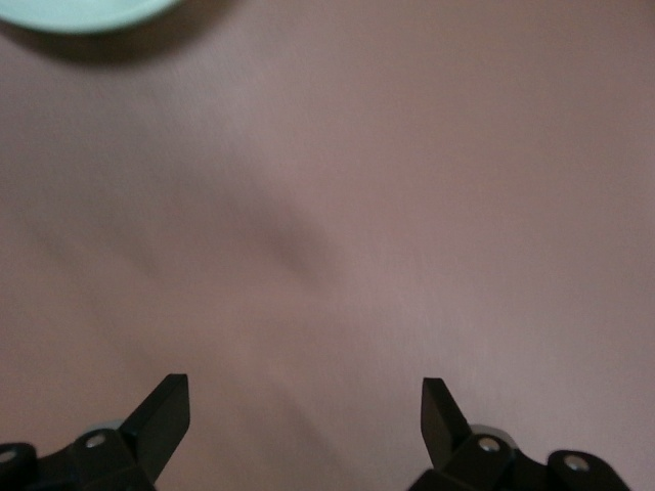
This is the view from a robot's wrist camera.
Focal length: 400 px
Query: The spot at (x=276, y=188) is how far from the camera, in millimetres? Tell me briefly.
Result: Maybe 248 mm.
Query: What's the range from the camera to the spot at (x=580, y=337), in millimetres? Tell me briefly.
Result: About 268 mm from the camera.
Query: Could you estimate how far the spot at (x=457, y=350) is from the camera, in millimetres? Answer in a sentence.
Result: It's roughly 263 mm from the lens.
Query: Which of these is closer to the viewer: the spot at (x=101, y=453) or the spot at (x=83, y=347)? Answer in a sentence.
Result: The spot at (x=101, y=453) is closer.
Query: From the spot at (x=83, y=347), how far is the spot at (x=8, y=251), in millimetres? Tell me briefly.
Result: Best guess: 73 mm.
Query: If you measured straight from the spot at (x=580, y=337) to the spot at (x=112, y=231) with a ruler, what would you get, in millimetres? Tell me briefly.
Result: Somewhere around 314 mm.
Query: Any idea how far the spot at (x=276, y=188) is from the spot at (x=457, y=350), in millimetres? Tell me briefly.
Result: Looks like 159 mm.
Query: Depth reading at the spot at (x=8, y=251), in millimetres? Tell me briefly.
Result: 239 mm or so.
